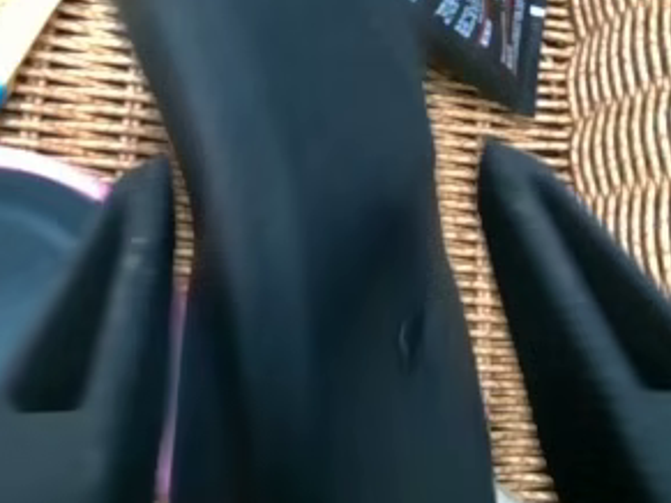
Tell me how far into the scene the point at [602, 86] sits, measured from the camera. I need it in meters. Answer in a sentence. The estimated depth of the point at [602, 86] from the camera is 0.256 meters.
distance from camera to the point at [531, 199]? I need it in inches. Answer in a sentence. The point at [531, 199] is at a depth of 4.3 inches.
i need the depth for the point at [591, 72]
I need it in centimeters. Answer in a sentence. The distance between the lens and the point at [591, 72] is 26.1 centimeters.
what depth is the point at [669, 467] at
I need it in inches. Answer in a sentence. The camera sees the point at [669, 467] at a depth of 2.9 inches.
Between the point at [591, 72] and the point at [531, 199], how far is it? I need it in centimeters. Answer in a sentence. From the point at [531, 199] to the point at [591, 72] it is 17.2 centimeters.
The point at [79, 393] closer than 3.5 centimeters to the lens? nope
